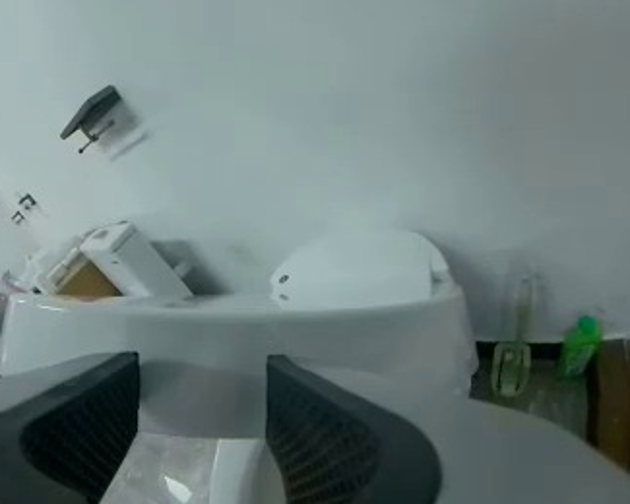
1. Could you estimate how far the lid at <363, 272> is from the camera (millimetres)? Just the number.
570
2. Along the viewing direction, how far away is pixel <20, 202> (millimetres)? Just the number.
1509
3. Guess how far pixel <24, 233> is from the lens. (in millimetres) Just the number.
2704
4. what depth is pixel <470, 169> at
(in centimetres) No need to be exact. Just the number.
50
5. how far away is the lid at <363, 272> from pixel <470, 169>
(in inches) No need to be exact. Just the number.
10
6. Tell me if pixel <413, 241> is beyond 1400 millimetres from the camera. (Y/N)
N
